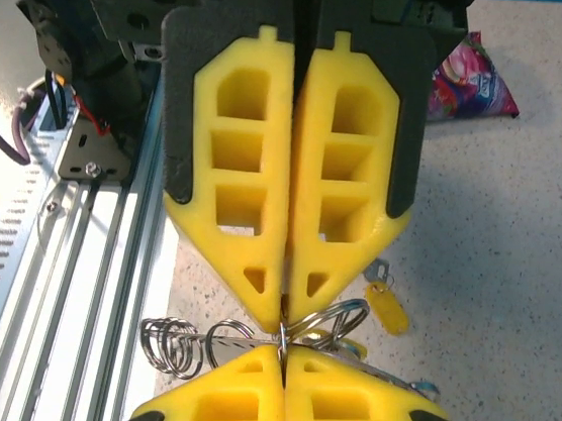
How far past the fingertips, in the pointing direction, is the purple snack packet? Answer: ~37.9 cm.
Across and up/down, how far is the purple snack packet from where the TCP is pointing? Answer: Right by 20.5 cm; up by 1.1 cm.
